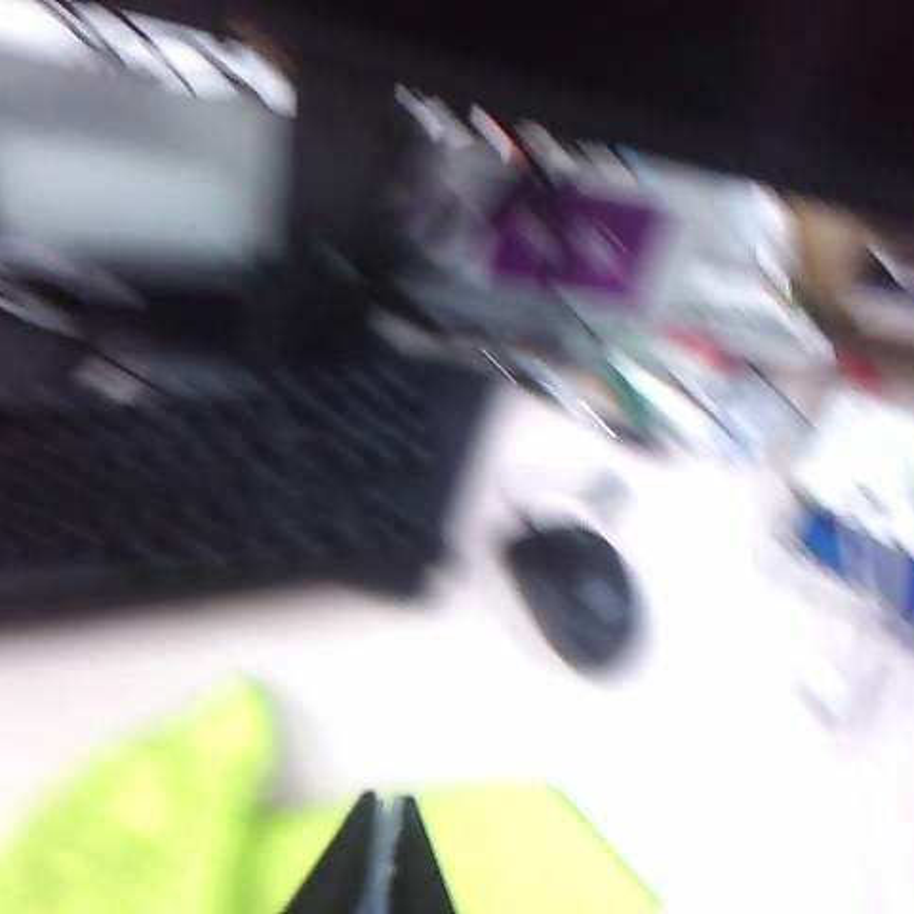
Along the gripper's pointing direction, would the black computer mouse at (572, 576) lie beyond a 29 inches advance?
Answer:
No
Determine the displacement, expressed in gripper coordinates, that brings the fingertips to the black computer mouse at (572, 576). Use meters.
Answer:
Right: 0.060 meters, down: 0.200 meters and forward: 0.311 meters
